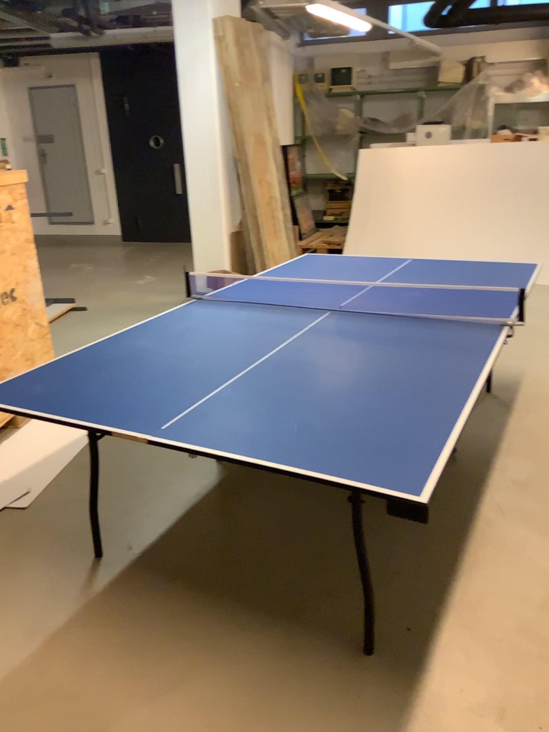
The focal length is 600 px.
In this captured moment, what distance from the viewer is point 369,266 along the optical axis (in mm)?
3061

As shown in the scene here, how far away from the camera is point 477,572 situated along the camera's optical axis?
85.9 inches

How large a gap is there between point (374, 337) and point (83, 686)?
1535 mm

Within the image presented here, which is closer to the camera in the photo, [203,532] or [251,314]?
[203,532]

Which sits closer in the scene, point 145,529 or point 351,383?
point 351,383

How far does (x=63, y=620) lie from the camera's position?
2.03 metres

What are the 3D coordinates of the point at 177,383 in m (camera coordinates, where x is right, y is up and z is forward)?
(-0.32, -0.08, 2.00)

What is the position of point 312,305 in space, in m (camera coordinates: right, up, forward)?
(0.17, 0.24, 2.74)

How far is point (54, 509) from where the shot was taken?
8.72ft

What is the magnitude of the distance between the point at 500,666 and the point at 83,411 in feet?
4.76

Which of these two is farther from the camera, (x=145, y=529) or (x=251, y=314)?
(x=251, y=314)

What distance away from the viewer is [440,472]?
2.69 metres

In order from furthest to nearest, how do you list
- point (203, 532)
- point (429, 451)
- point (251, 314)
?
point (251, 314)
point (203, 532)
point (429, 451)

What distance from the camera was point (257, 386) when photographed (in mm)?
1954

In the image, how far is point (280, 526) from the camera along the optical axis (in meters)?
2.50

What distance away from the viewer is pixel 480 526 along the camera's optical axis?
2.43 meters

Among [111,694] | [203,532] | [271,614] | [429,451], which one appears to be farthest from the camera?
[203,532]

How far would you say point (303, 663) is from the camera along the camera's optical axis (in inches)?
72.2

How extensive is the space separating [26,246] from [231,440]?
249 cm

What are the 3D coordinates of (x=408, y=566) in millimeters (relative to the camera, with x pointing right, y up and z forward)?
(498, -765, 2219)

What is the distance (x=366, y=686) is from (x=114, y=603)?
90cm

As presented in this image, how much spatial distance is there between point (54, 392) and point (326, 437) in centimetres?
93

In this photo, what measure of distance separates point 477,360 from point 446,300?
66 centimetres
